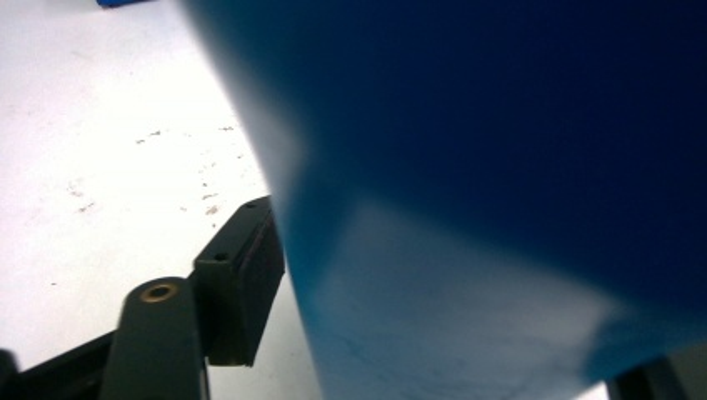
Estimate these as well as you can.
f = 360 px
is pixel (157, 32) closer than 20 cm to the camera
no
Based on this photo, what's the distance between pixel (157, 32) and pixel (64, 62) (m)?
approximately 0.07 m
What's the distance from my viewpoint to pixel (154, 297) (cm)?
approximately 7 cm
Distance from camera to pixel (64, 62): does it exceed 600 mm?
no
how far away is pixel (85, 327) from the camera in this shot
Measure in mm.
approximately 156 mm
